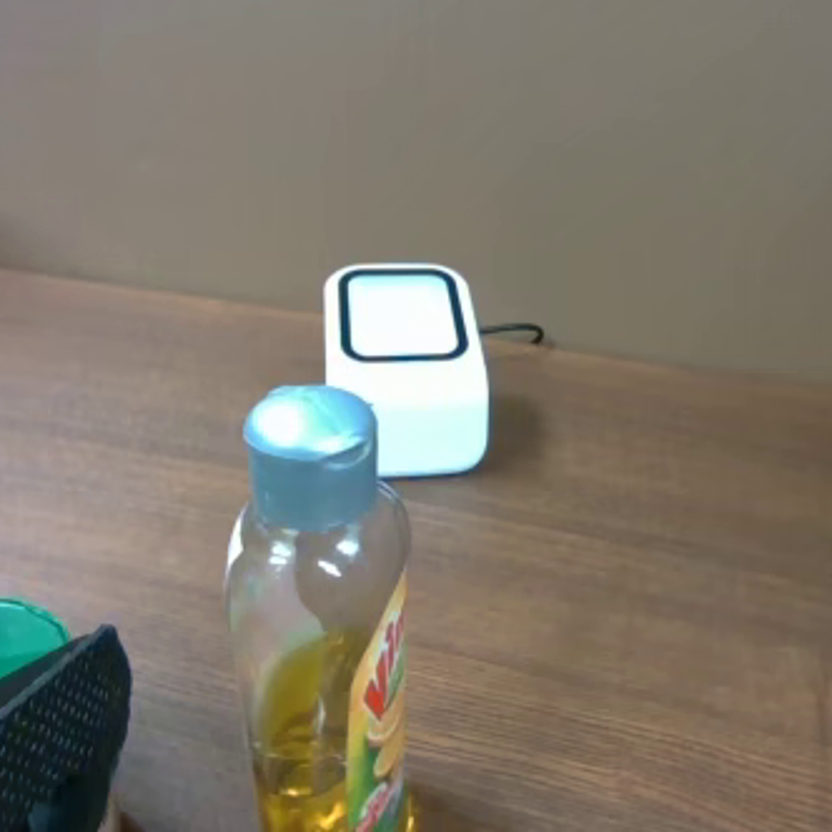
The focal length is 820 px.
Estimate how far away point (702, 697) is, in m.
0.331
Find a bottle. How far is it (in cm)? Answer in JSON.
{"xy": [324, 535], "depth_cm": 19.6}
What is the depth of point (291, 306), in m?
0.682
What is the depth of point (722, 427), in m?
0.542
